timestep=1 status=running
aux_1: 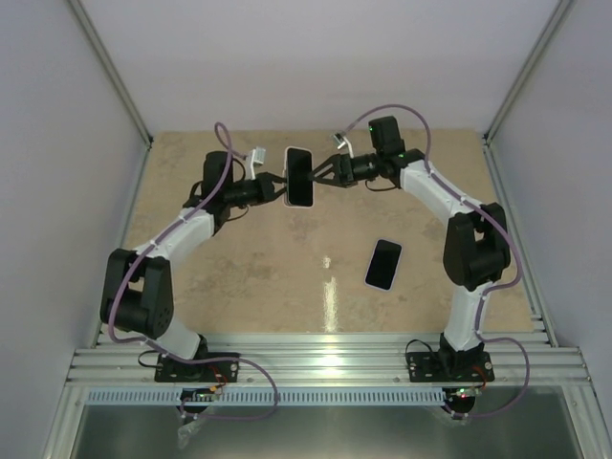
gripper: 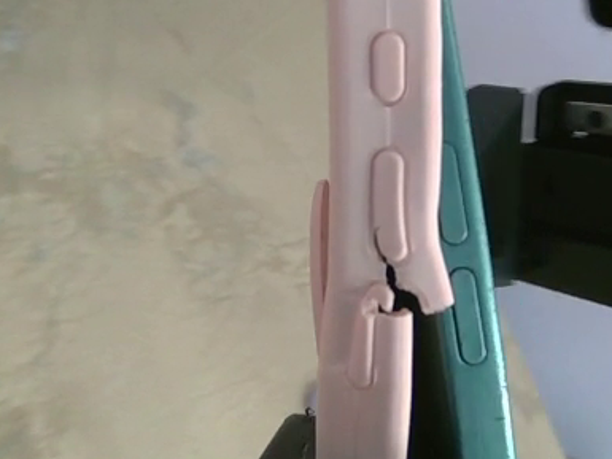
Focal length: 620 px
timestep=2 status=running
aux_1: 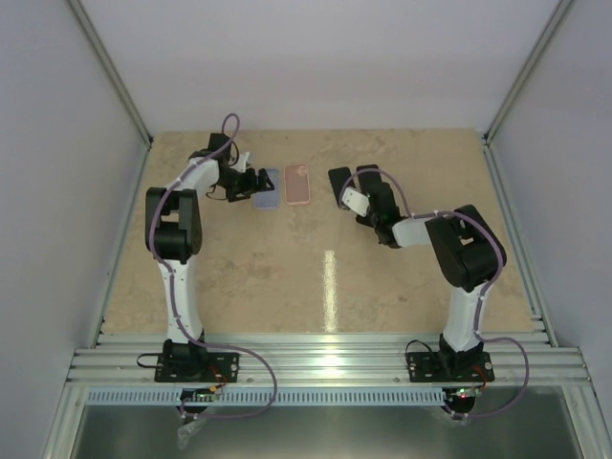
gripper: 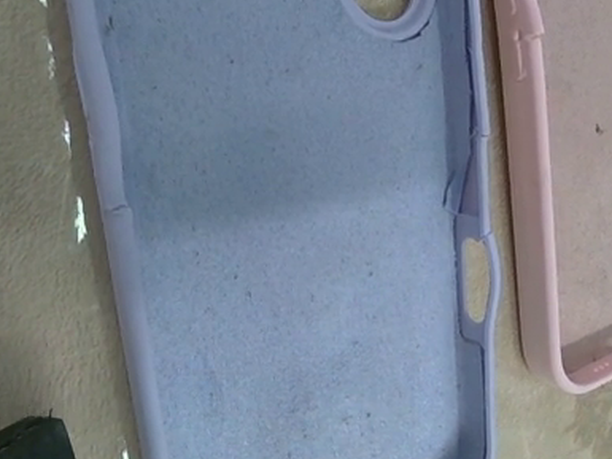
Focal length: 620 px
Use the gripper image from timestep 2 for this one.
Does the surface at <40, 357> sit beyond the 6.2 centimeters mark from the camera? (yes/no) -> yes
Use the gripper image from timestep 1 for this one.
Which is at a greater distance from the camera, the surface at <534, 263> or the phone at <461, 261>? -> the surface at <534, 263>
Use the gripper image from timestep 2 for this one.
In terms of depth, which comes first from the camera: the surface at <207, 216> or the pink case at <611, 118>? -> the surface at <207, 216>
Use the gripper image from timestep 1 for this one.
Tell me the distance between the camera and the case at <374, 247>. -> 6.7 centimeters
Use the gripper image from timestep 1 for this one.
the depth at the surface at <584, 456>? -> 77.0 centimeters
